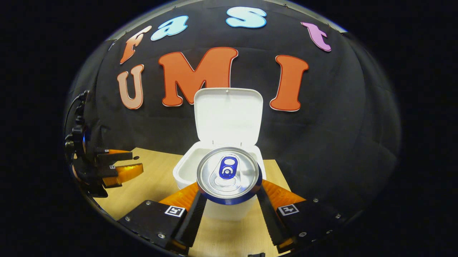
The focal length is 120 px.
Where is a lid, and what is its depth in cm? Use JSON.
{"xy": [228, 106], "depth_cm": 29.1}
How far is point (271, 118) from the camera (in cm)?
49.5
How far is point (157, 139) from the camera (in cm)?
60.4
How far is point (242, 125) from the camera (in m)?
0.310
